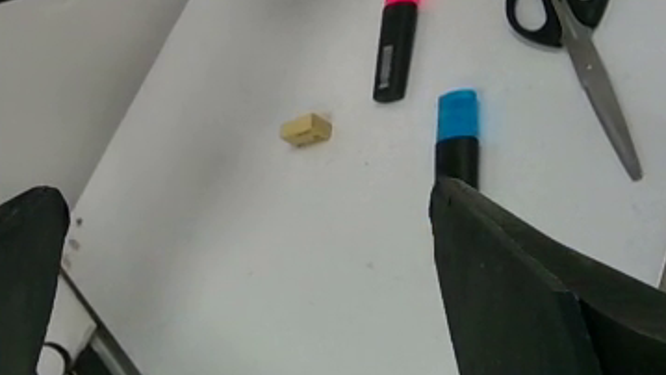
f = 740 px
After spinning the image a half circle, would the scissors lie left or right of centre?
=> left
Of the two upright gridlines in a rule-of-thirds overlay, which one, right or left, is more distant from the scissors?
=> left
